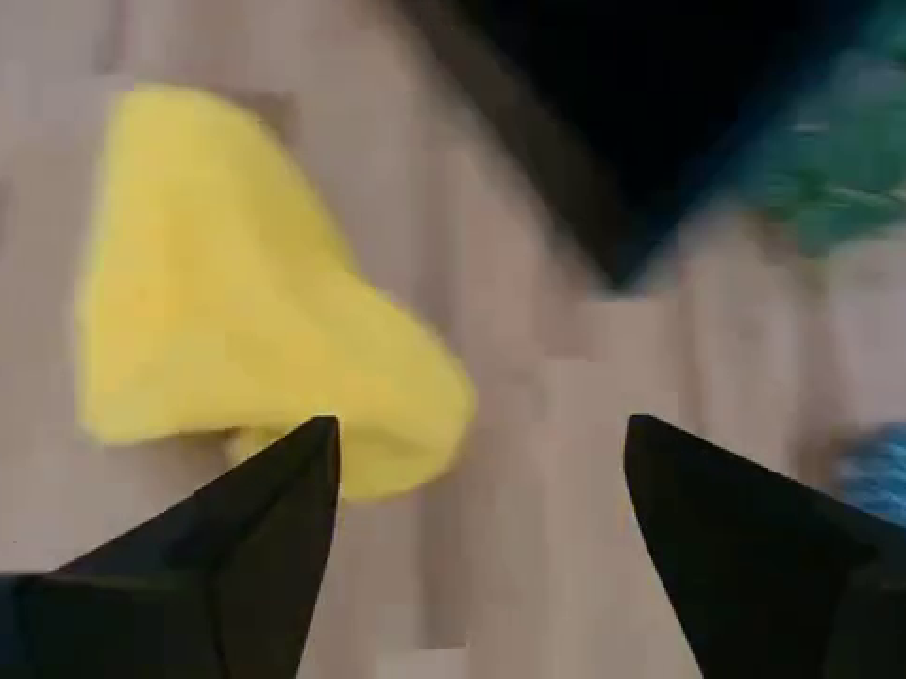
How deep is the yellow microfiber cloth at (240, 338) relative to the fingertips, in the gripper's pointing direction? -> Roughly 15.4 cm ahead of the tips.
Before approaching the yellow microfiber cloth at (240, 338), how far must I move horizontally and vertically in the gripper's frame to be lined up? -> The gripper should go 9.6 cm left and 3.6 cm down.
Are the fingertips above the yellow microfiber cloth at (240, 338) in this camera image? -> No.
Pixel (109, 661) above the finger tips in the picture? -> No.
